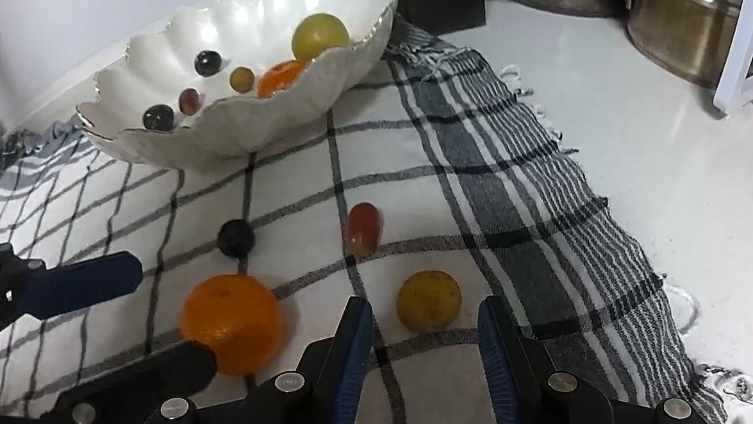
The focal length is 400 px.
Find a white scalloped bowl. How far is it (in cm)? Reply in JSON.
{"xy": [317, 93], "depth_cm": 22.0}
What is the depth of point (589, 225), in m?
0.19
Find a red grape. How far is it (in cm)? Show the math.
Position in the image: (363, 236)
Endpoints: (361, 256), (365, 202)
Size in pixels = sqrt((365 - 361)**2 + (256 - 202)**2) = 54 px
Actual size ~ 2.8 cm
Depth = focal length * actual size / size in pixels = 400 * 2.8 / 54 = 20.7 cm
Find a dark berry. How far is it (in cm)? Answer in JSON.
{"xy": [235, 238], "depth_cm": 19.5}
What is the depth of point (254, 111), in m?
0.20
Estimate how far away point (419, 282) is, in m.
0.16
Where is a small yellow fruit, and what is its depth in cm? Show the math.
Position in the image: (429, 300)
Endpoints: (395, 307), (462, 294)
Size in pixels = sqrt((462 - 395)**2 + (307 - 294)**2) = 68 px
Actual size ~ 2.8 cm
Depth = focal length * actual size / size in pixels = 400 * 2.8 / 68 = 16.5 cm
